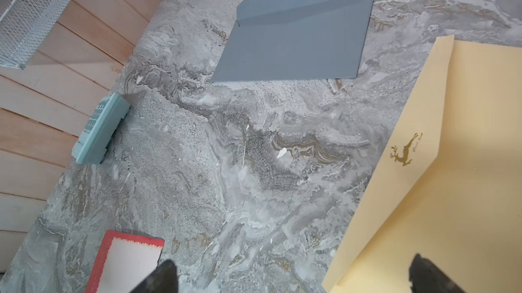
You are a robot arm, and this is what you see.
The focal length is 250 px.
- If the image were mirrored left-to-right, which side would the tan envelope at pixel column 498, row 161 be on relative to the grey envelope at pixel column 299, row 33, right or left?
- left
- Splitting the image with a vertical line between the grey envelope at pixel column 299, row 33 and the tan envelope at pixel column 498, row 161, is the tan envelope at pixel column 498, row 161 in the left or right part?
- right
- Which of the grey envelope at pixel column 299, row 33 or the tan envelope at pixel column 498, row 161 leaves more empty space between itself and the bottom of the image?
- the grey envelope
